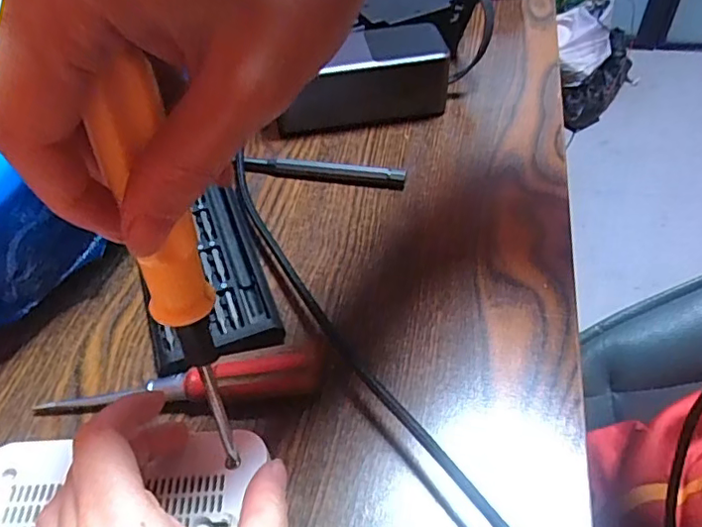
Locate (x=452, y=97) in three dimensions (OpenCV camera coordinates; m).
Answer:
(0.079, -0.130, 0.442)

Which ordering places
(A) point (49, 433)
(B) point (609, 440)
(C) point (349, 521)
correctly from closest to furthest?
(C) point (349, 521), (A) point (49, 433), (B) point (609, 440)

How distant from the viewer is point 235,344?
287 mm

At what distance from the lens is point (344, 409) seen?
0.28 m

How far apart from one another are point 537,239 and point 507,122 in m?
0.12

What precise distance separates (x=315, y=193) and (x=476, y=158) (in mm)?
115

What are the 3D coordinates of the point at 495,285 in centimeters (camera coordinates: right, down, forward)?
(8.2, 1.3, 32.0)

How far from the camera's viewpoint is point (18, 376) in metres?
0.30

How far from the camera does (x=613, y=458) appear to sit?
1.496 ft

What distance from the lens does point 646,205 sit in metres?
1.28

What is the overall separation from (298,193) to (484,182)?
4.89 inches

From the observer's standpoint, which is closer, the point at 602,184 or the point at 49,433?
the point at 49,433

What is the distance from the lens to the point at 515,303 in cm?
31.2

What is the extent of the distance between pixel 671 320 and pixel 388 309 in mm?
313

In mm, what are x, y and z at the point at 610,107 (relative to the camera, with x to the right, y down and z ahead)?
(651, -392, 1420)

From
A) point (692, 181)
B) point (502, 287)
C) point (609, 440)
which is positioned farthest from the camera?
point (692, 181)

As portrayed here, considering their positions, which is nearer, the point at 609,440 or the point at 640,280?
the point at 609,440

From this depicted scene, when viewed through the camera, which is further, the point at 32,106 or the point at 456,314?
the point at 456,314

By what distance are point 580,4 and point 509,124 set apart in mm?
1058

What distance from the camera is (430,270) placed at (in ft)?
1.08

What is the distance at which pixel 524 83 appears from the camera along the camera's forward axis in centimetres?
45.0

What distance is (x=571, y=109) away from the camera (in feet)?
4.63

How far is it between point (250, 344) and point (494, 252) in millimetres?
153
